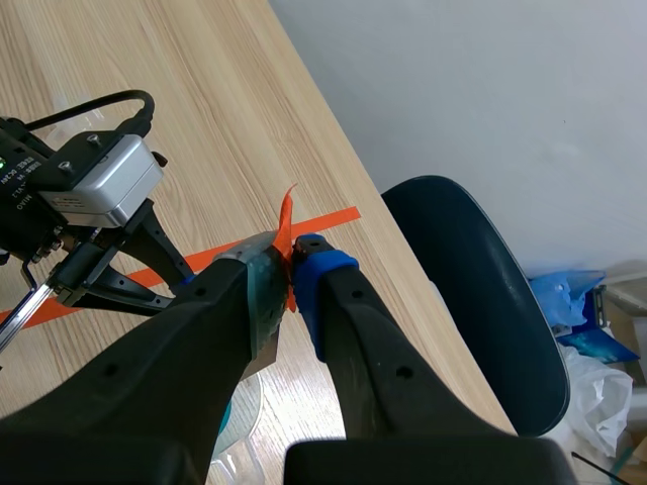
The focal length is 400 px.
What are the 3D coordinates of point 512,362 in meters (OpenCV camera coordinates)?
(0.280, 0.188, 0.603)

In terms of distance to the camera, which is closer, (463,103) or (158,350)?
(158,350)

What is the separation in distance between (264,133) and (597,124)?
938mm

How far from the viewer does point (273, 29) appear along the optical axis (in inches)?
26.40

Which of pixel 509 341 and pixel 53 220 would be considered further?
pixel 509 341

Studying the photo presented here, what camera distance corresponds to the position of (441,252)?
0.634 meters

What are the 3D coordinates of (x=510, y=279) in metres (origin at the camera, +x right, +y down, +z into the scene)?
(0.280, 0.061, 0.612)

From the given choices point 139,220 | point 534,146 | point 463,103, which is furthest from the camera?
point 534,146

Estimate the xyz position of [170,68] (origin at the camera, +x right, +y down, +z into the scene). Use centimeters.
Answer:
(-21.6, -23.3, 53.1)

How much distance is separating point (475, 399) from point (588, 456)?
67.30 inches

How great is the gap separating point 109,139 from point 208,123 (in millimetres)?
324

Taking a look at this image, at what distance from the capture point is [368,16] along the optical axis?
0.860 meters

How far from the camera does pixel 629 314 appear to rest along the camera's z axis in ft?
6.842

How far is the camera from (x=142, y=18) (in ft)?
1.773

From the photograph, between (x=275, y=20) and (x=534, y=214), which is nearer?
(x=275, y=20)

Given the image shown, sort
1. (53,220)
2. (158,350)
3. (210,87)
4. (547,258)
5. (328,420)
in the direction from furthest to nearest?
(547,258) → (210,87) → (328,420) → (53,220) → (158,350)

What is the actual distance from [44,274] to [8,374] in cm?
8.9

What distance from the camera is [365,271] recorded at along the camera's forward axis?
0.560 m

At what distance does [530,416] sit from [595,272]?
4.607 ft

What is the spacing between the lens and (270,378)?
1.404ft

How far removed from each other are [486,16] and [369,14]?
9.80 inches

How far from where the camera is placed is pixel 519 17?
2.704 ft

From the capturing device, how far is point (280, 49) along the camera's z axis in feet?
2.166
